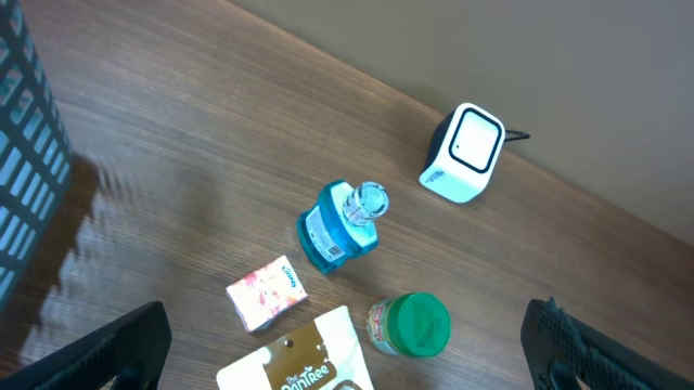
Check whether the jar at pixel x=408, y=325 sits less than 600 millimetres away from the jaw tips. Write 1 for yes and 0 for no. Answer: 1
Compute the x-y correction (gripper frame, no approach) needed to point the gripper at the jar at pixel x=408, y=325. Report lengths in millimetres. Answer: right 63 millimetres, down 209 millimetres
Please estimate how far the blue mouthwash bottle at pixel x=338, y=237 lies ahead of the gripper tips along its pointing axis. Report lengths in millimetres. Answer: about 214 millimetres
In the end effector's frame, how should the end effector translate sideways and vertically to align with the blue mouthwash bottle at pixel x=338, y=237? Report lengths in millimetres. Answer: left 8 millimetres, down 112 millimetres
